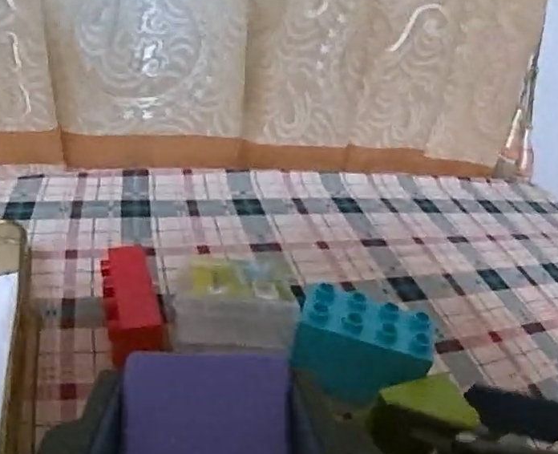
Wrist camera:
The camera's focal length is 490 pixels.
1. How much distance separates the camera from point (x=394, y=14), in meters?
0.378m
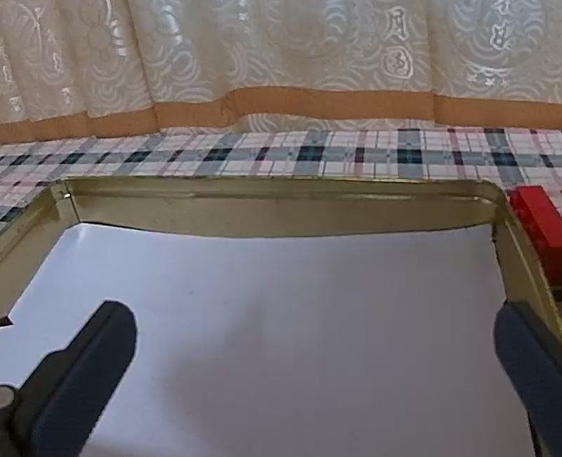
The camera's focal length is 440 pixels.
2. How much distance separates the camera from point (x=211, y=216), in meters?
0.269m
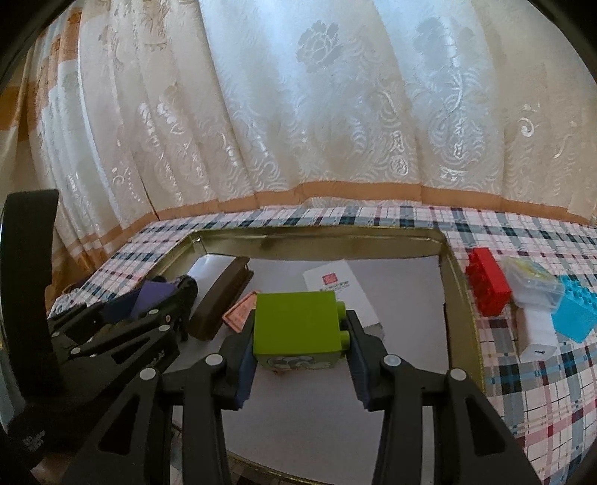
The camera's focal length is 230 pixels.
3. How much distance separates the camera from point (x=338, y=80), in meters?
0.244m
